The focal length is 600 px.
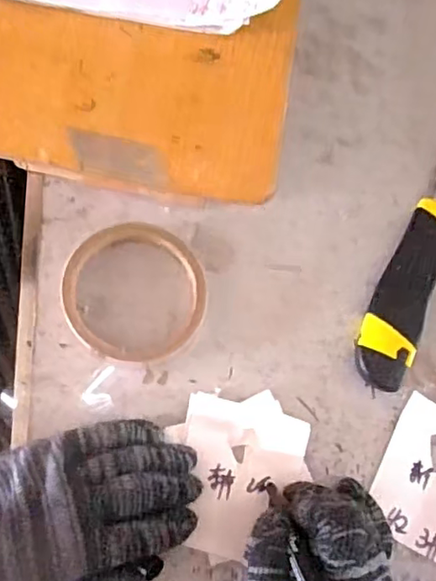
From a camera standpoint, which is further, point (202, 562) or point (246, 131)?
point (202, 562)

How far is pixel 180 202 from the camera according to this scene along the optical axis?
422 mm

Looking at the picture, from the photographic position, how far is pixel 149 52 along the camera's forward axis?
12.67 inches

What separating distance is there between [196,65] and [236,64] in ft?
0.066

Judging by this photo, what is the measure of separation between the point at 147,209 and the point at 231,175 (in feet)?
0.397

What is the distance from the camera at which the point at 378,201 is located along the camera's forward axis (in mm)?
431

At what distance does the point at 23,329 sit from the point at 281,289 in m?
0.173

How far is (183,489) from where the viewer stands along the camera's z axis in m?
0.343

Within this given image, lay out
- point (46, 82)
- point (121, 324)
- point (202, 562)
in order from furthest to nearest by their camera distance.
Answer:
1. point (121, 324)
2. point (202, 562)
3. point (46, 82)

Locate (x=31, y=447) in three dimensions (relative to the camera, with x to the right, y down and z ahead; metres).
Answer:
(-0.110, 0.093, 0.342)

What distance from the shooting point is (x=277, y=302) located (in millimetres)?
411

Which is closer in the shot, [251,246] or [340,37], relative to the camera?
[251,246]

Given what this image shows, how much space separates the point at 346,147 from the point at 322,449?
210 millimetres

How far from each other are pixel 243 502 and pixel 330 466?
0.210 feet

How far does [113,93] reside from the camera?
315 millimetres

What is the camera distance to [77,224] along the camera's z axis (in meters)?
0.413

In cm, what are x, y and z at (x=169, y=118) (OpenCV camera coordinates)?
(-2.5, -8.3, 31.5)

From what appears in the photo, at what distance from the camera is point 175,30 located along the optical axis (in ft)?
1.067

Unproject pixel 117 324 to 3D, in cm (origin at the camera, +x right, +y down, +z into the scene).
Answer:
(-6.7, 2.4, 39.5)

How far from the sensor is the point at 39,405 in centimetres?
37.5

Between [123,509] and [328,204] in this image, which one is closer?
[123,509]

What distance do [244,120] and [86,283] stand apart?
5.95 inches

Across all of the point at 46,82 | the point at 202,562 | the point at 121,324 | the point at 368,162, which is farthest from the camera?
the point at 368,162
